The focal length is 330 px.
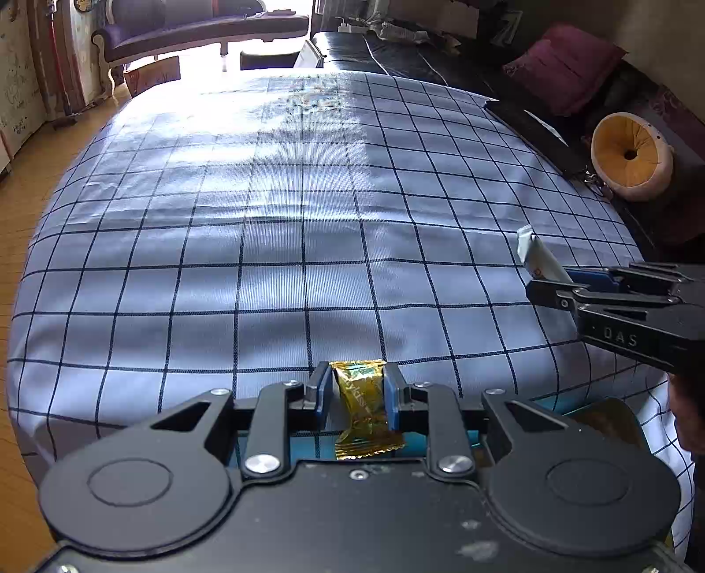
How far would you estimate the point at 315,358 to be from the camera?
16.9 centimetres

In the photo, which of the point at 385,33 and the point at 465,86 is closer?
the point at 465,86

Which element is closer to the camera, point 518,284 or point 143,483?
point 143,483

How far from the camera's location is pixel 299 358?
168mm

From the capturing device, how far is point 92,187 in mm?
207

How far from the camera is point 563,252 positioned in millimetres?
257

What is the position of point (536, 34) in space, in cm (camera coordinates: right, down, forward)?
(115.0, -168.2, 144.5)

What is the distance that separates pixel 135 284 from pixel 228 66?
2564 millimetres

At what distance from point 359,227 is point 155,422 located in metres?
0.18

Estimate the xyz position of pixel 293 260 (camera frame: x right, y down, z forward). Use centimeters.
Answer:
(-4.2, -1.8, 20.2)

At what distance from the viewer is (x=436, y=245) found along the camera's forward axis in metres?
0.23

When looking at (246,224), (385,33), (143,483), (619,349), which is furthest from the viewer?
(385,33)

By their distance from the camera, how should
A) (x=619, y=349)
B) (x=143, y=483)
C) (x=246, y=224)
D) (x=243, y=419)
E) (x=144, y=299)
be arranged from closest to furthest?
(x=143, y=483), (x=243, y=419), (x=619, y=349), (x=144, y=299), (x=246, y=224)

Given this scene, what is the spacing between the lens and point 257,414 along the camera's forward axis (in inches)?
3.12

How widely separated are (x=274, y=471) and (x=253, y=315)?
128mm

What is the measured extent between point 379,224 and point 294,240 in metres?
0.06

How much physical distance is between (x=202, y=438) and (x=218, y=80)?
0.42m

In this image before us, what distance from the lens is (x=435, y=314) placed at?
0.647 feet

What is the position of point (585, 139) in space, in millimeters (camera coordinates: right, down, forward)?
(998, -671, 1102)

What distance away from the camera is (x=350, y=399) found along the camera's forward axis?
0.13m

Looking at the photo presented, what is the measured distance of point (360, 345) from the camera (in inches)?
7.00

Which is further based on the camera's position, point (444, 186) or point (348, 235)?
point (444, 186)

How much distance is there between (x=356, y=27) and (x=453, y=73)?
0.89 m
